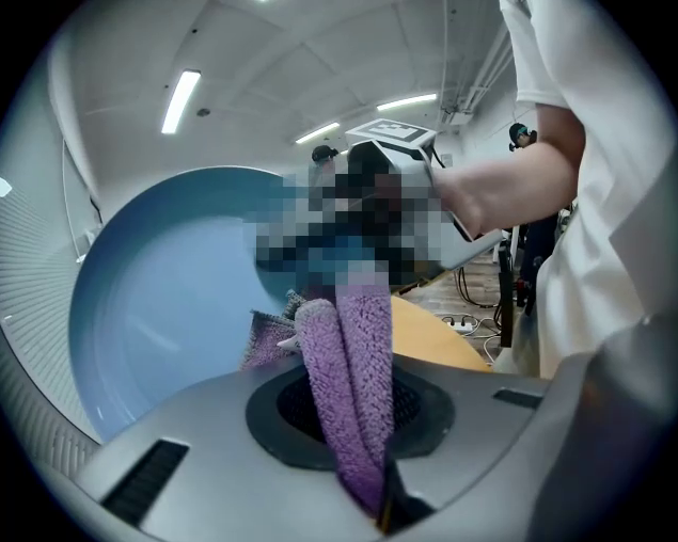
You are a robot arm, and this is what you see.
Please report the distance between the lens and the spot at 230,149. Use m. about 2.941 metres
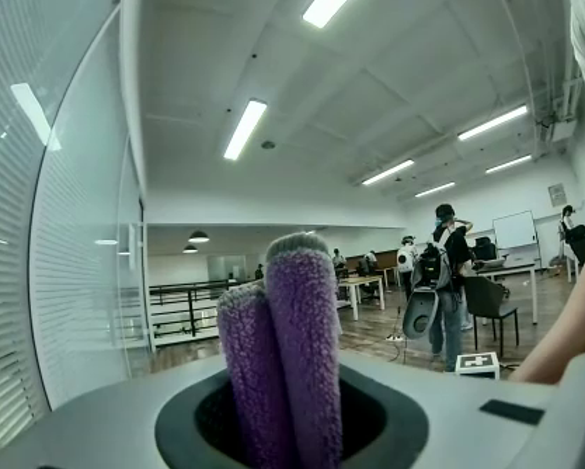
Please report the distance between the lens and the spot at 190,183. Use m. about 3.738 metres
